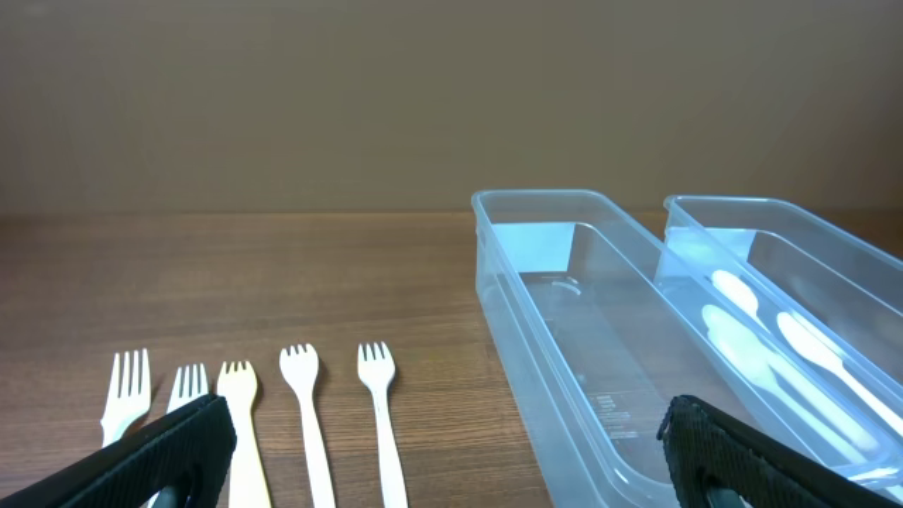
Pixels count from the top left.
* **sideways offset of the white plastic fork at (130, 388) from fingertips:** 9.2 inches to the left
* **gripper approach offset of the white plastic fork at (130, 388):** 7.2 inches
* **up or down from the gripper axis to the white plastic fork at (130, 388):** down
